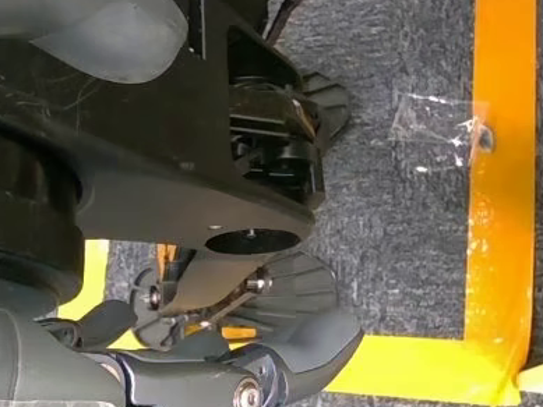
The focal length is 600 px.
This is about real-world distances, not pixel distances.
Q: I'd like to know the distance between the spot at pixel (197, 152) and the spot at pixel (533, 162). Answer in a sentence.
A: The distance of the spot at pixel (197, 152) from the spot at pixel (533, 162) is about 60.8 centimeters.
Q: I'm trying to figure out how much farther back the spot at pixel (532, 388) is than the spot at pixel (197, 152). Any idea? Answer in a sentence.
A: With the spot at pixel (197, 152) set to zero depth, the spot at pixel (532, 388) sits at 42.9 centimeters.
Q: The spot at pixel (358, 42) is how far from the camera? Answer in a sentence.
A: The camera is separated from the spot at pixel (358, 42) by 85.0 centimeters.
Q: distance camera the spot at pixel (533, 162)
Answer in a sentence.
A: The range from the camera to the spot at pixel (533, 162) is 74.6 centimeters.
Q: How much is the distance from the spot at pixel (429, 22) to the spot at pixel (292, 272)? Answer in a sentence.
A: The straight-line distance between the spot at pixel (429, 22) and the spot at pixel (292, 272) is 38.0 centimeters.
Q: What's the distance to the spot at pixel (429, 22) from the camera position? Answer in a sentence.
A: Measured from the camera, the spot at pixel (429, 22) is 83.7 centimeters away.
